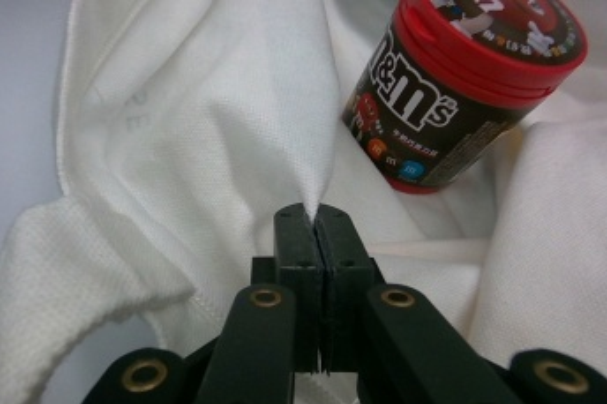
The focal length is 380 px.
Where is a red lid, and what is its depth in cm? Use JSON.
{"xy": [500, 48], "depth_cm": 11.6}
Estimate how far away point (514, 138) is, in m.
0.178
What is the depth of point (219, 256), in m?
0.110
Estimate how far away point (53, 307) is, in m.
0.088
